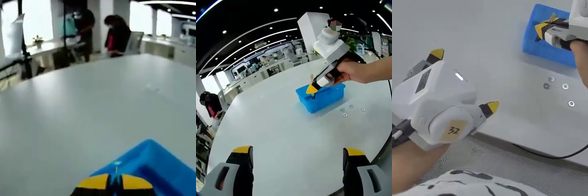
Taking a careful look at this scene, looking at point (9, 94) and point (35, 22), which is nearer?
point (9, 94)

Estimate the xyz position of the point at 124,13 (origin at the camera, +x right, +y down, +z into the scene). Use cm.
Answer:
(67.0, -248.3, 321.8)

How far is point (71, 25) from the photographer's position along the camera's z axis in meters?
1.47

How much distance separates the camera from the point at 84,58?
244.4 centimetres

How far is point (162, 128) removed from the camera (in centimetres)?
26.3

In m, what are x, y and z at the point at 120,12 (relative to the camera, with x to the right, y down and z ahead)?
(0.548, -2.455, 3.137)

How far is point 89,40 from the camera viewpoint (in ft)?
7.48

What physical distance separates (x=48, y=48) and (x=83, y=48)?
2.060ft

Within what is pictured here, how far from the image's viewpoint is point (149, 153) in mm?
167

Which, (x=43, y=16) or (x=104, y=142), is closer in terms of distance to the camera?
(x=104, y=142)

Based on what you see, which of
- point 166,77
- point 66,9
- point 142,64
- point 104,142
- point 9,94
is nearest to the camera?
point 104,142

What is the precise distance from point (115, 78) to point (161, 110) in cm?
25.2

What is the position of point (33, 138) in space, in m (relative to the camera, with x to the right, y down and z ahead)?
(-0.144, 0.085, 0.259)

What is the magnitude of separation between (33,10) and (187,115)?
4221mm

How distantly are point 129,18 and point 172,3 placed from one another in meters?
2.23

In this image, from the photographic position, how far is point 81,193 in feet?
0.22

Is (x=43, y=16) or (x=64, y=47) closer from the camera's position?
(x=64, y=47)

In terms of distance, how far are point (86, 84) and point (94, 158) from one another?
320mm

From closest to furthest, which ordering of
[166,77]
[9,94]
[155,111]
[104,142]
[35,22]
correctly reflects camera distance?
[104,142]
[155,111]
[9,94]
[166,77]
[35,22]

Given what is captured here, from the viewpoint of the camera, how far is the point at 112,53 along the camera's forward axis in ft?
5.90

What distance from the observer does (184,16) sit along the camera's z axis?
12.645ft

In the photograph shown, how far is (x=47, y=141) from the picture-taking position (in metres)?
0.25

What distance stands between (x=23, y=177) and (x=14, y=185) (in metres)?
0.02
